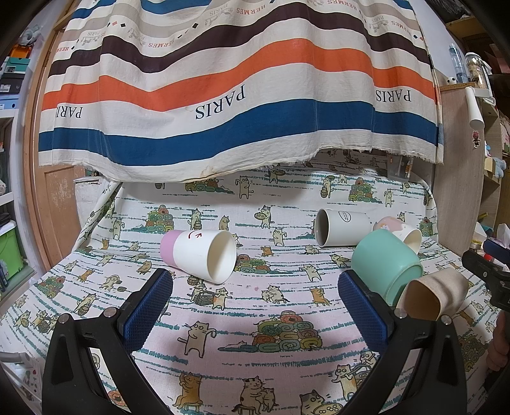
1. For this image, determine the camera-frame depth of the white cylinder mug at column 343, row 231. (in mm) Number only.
364
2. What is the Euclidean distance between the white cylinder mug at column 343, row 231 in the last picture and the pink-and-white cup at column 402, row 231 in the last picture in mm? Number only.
123
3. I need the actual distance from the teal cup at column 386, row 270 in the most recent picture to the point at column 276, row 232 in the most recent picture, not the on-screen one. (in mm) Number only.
267
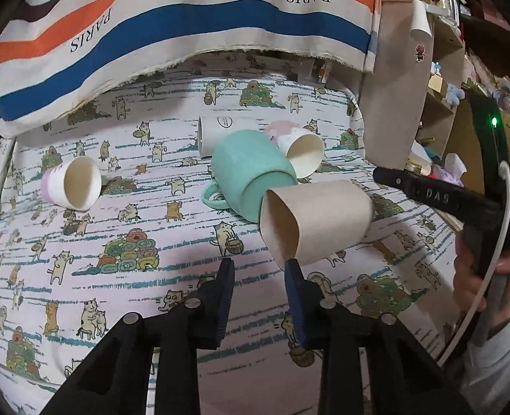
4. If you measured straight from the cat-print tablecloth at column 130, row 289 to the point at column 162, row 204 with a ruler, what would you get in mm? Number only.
133
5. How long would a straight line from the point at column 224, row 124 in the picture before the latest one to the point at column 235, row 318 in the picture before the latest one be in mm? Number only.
324
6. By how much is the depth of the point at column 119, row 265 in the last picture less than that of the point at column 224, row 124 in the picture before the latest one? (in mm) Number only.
166
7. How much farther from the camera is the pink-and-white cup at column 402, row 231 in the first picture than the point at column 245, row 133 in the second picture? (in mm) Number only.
43
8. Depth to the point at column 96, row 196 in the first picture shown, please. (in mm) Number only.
413
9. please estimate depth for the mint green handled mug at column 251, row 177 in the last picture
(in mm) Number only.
199
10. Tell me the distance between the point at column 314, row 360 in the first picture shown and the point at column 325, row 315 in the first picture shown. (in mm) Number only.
73
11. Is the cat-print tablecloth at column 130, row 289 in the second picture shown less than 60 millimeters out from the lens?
no
